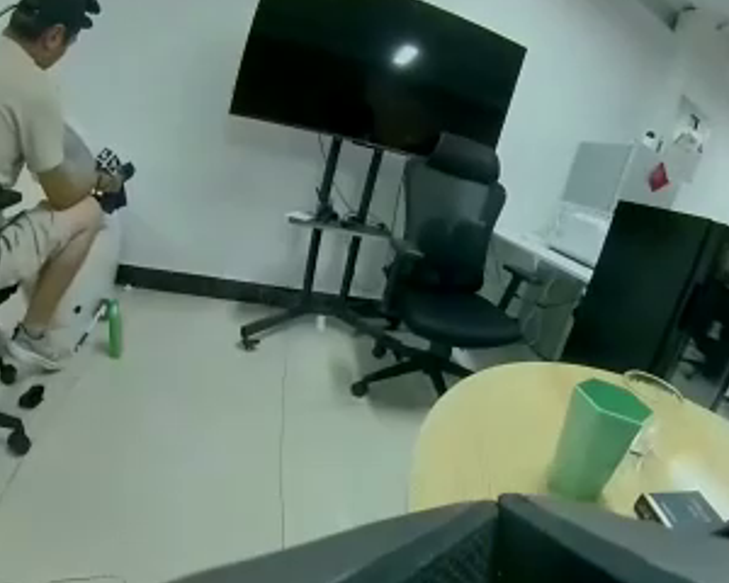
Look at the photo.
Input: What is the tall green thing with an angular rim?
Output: It is a green cup-like container.
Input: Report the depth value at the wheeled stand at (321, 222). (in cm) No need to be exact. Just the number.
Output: 234
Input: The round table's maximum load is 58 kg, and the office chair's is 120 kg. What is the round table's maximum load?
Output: 58 kg
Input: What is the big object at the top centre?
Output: It is a large flat-screen television or monitor.
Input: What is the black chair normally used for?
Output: Sitting on
